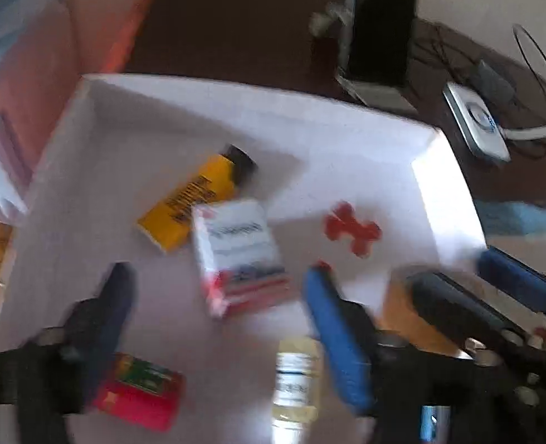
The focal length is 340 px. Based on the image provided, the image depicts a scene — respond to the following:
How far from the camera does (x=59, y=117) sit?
0.458 meters

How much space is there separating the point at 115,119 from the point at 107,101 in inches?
0.54

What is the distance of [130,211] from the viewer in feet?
0.587

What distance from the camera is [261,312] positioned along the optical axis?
0.173 metres

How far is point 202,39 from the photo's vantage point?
0.277 meters

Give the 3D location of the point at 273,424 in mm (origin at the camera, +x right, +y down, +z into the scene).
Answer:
(4, 93, 139)

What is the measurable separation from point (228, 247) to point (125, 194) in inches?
3.03

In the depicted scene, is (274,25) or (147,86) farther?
(274,25)

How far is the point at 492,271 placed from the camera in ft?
0.543

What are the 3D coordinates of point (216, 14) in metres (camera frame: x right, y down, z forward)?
(-0.052, -0.214, 0.306)

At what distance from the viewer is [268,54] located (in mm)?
286

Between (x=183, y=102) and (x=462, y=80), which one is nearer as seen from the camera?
(x=183, y=102)

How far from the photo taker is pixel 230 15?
1.018 feet

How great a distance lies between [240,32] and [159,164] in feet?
0.597

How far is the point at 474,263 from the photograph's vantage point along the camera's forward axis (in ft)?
0.620

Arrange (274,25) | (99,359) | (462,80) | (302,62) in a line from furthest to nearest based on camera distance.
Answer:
1. (462,80)
2. (274,25)
3. (302,62)
4. (99,359)

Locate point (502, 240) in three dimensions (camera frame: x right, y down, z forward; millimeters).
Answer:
(200, 20, 249)

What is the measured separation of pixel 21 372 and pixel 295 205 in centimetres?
17.4

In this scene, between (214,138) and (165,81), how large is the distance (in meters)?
0.050

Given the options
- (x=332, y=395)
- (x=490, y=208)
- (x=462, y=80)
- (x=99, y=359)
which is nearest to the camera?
(x=99, y=359)

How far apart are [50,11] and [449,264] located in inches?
20.80

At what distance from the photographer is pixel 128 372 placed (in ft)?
0.388

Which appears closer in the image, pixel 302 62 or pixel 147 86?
pixel 147 86
